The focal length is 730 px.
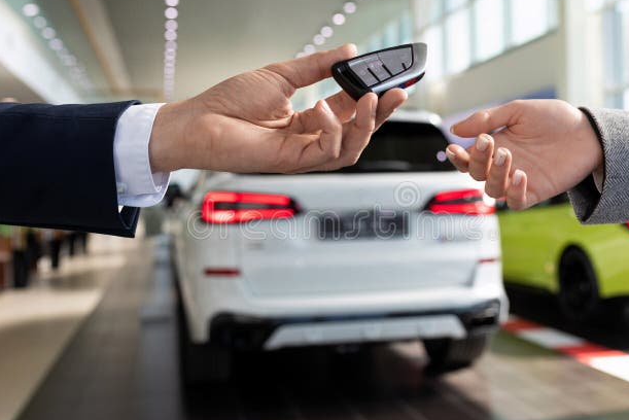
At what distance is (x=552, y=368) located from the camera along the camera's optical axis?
3.54 m

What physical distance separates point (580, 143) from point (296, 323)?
5.72 feet

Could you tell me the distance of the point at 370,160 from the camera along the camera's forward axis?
8.93 ft

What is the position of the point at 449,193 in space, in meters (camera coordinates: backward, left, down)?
(-2.70, -0.50, -0.06)

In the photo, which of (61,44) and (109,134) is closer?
(109,134)

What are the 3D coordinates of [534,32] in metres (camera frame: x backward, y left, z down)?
(-1.40, -0.43, -0.35)

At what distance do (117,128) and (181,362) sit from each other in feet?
8.14

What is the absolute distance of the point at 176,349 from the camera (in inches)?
175

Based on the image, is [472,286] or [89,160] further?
[472,286]

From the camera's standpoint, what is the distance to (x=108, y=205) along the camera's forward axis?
847 mm

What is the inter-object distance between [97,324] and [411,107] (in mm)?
4349

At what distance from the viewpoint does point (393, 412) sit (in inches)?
118

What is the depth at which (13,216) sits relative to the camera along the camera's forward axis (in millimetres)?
853

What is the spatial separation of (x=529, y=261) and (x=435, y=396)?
7.12 feet

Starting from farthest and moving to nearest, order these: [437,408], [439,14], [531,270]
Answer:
[531,270] > [437,408] > [439,14]

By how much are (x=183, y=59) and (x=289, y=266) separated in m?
1.16

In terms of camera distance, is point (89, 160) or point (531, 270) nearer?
point (89, 160)

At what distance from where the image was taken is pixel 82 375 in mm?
3924

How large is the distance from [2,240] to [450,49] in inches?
305

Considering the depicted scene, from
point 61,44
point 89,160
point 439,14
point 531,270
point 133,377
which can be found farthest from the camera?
point 531,270

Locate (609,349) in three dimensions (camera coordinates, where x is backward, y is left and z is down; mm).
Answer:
(-3305, -1361, 643)

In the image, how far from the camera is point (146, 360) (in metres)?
4.19

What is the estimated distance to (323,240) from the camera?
2557mm
